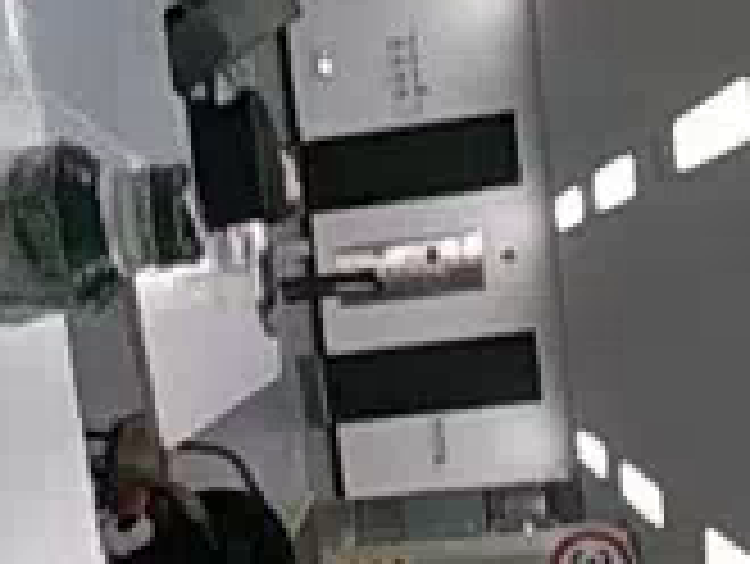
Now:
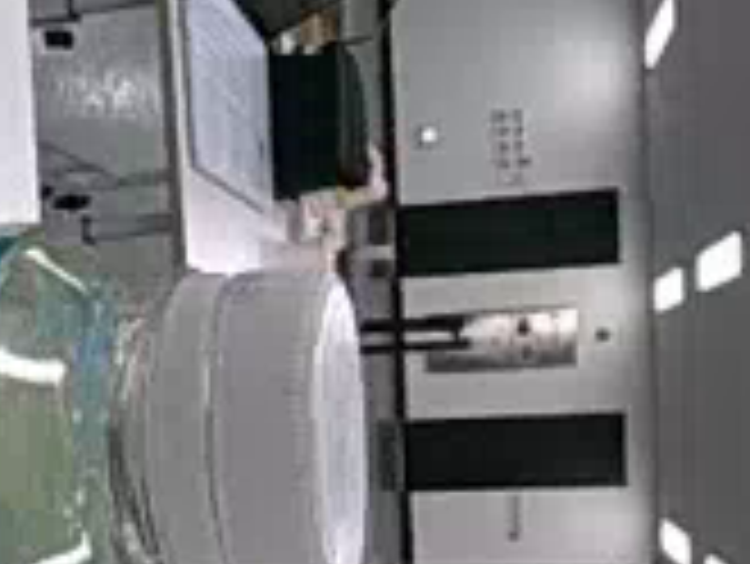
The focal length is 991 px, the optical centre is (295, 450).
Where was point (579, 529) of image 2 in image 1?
[500, 447]
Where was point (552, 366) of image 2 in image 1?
[462, 290]
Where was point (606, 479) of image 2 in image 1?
[523, 395]
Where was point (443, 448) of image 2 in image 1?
[364, 378]
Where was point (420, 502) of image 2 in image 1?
[348, 434]
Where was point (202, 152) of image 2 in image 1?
hidden
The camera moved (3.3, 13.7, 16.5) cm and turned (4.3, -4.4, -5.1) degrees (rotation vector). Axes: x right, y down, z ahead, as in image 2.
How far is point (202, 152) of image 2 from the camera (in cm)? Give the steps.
Match in image 1: hidden, so can't triangulate
Depth by eye ≈ 109.7 cm
